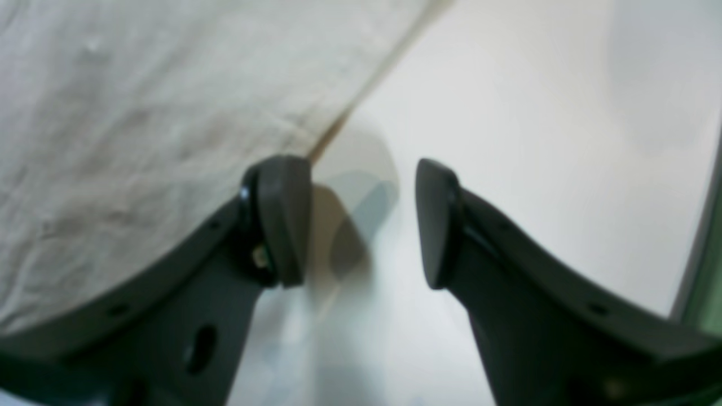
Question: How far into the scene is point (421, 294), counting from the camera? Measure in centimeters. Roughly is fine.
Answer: The range from the camera to point (421, 294) is 13 cm.

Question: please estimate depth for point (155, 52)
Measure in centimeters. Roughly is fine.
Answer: Relative to the camera, point (155, 52) sits at a depth of 12 cm.

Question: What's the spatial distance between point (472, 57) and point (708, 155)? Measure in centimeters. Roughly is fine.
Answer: distance from point (472, 57) to point (708, 155) is roughly 13 cm

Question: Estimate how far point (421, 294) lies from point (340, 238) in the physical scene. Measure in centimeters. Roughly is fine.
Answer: In the real scene, point (340, 238) and point (421, 294) are separated by 4 cm, point to point.

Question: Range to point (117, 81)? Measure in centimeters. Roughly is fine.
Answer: Point (117, 81) has a depth from the camera of 12 cm.

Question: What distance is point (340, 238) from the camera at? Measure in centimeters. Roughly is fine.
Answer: From the viewpoint of this photo, point (340, 238) is 13 cm away.

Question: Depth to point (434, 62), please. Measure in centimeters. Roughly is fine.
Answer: From where the picture was taken, point (434, 62) is about 13 cm away.

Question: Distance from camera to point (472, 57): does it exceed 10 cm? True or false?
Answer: True

